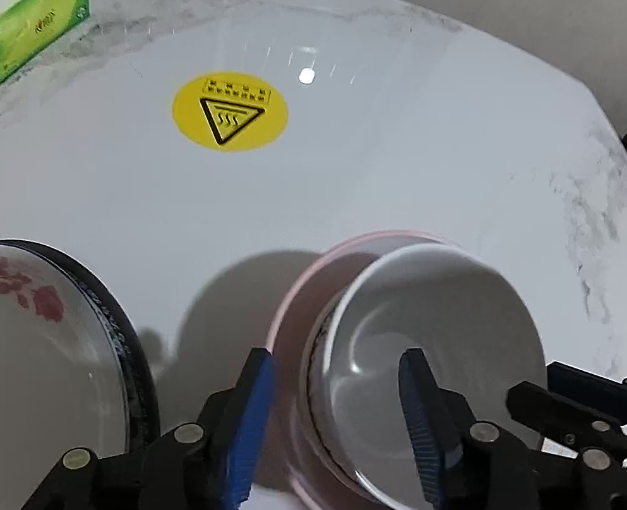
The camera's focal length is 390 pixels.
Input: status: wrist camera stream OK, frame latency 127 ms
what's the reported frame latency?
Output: 127 ms
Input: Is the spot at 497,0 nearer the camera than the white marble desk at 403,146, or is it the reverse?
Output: The white marble desk at 403,146.
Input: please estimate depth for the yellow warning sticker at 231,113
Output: ~30.0 centimetres.
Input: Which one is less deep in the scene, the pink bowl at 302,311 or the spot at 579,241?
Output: The pink bowl at 302,311.
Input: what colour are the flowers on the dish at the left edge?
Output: They're pinkish red.
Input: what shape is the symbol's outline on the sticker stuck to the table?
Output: It's a triangle.
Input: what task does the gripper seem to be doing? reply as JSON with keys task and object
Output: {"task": "grasping or placing", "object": "bowl"}
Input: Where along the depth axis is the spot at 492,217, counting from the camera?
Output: ~33.2 centimetres.
